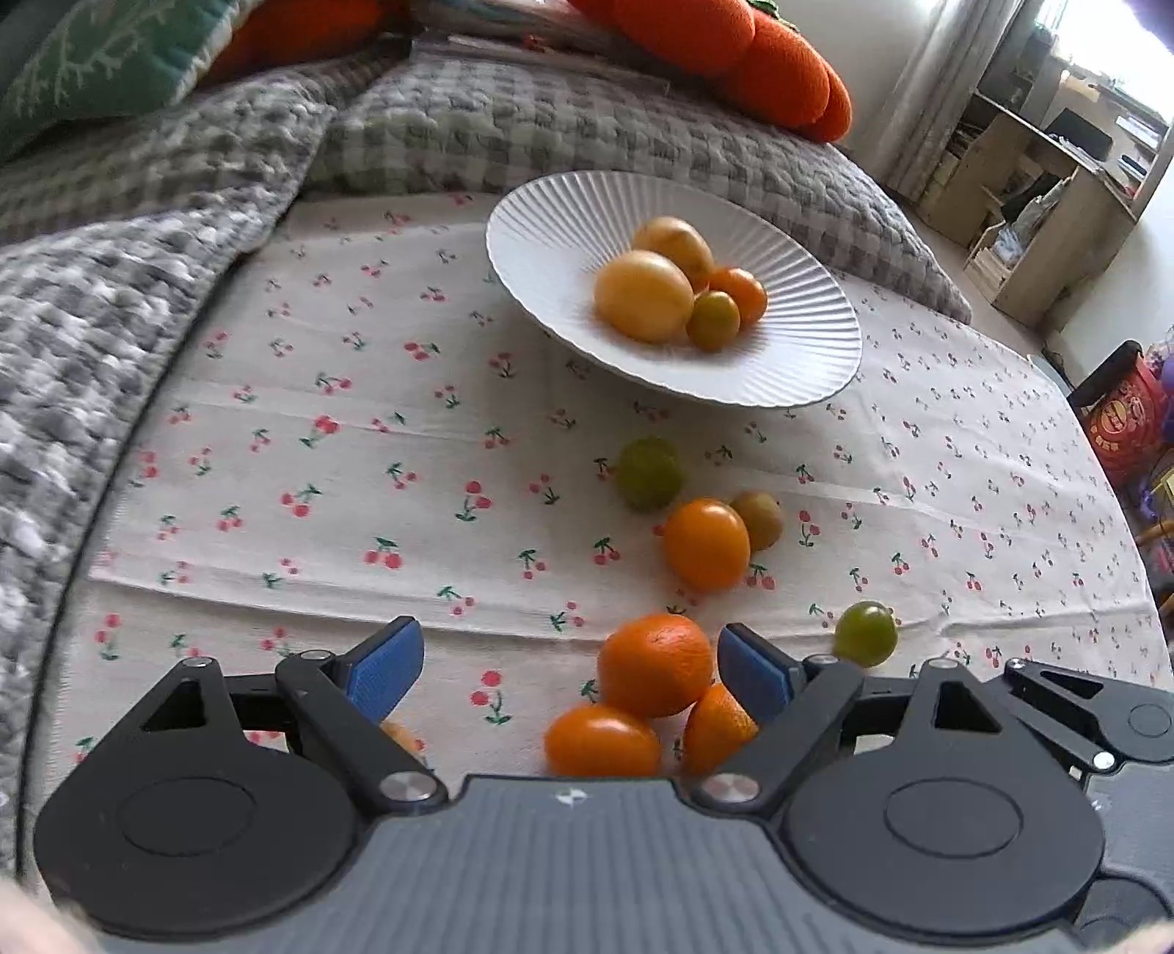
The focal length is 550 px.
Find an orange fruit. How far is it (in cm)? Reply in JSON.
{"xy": [654, 667], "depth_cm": 15.8}
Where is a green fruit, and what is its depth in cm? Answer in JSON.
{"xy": [866, 630], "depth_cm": 19.0}
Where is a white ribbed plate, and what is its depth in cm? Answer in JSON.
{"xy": [548, 236], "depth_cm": 27.6}
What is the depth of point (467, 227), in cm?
30.9
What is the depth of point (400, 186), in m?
0.315
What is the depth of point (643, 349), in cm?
25.4
